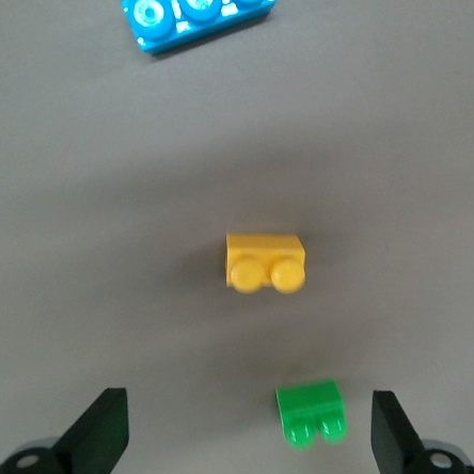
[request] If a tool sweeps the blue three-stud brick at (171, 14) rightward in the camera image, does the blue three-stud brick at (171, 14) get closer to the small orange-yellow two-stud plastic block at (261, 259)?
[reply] Yes
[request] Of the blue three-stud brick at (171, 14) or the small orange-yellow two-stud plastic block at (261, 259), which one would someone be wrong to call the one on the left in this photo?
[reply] The small orange-yellow two-stud plastic block
